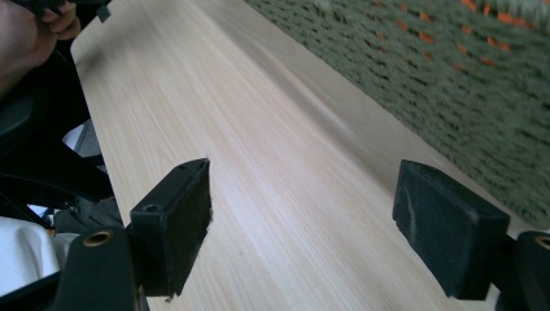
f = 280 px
### Could you check which is nearer to the camera, the surface at (182, 55) or the surface at (200, 261)?
(1) the surface at (182, 55) (2) the surface at (200, 261)
2

### Tell me the depth offset from the surface at (363, 66) to the surface at (18, 242).
(1) 12.2 centimeters (2) 7.8 centimeters (3) 19.2 centimeters (4) 5.0 centimeters
1

### distance camera the surface at (463, 150)
(1) 48.3 centimeters (2) 15.4 centimeters (3) 27.3 centimeters
2

### Guess how far the surface at (367, 152) is from the lens.
(1) 6.3 centimeters (2) 11.3 centimeters (3) 20.2 centimeters
3

